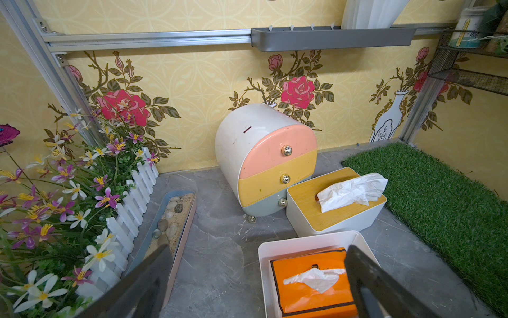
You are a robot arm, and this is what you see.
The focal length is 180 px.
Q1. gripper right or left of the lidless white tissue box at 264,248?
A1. left

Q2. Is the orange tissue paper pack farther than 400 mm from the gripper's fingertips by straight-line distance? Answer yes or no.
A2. no

